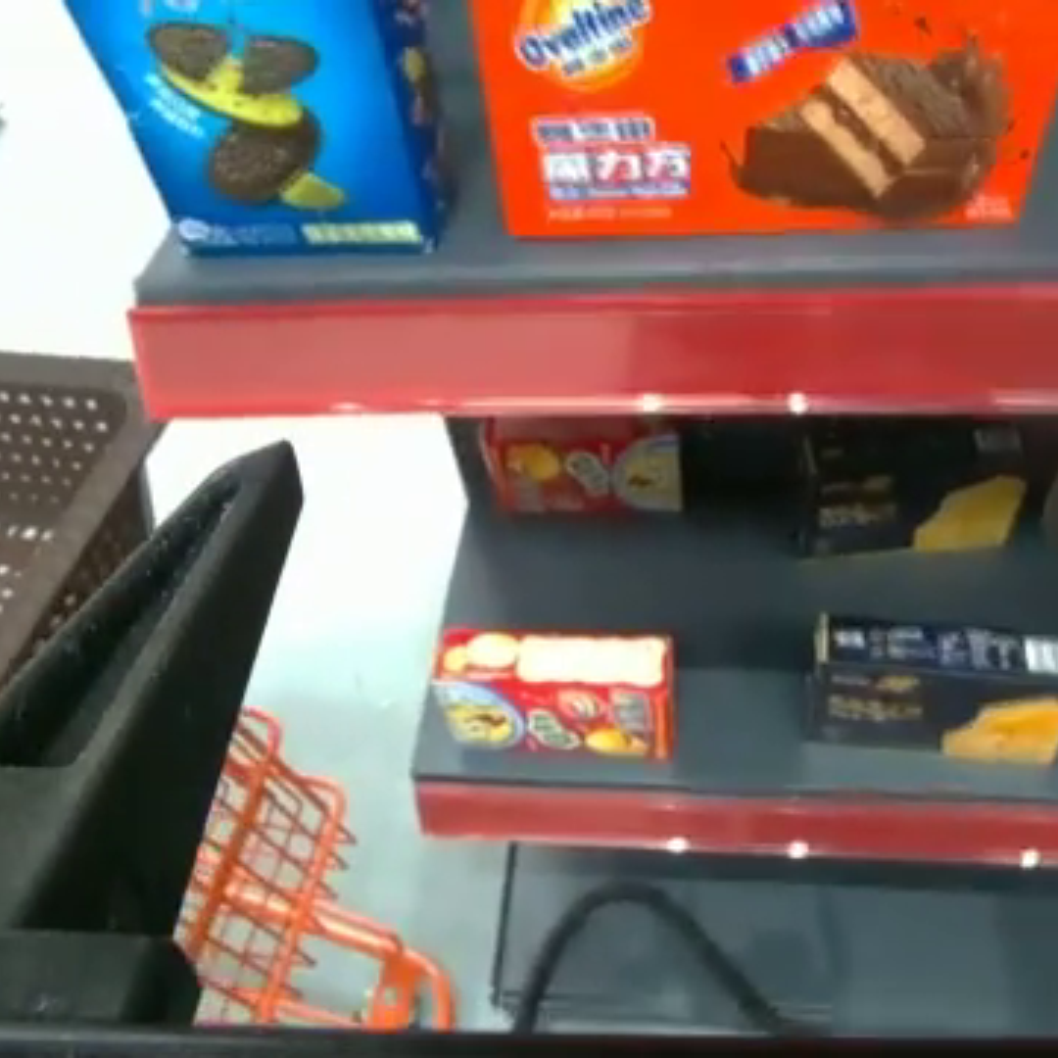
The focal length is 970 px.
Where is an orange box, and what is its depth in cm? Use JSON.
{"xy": [697, 116], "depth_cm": 29.7}
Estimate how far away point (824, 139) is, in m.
0.303
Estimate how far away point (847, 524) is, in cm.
76.9
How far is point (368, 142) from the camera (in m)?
0.306
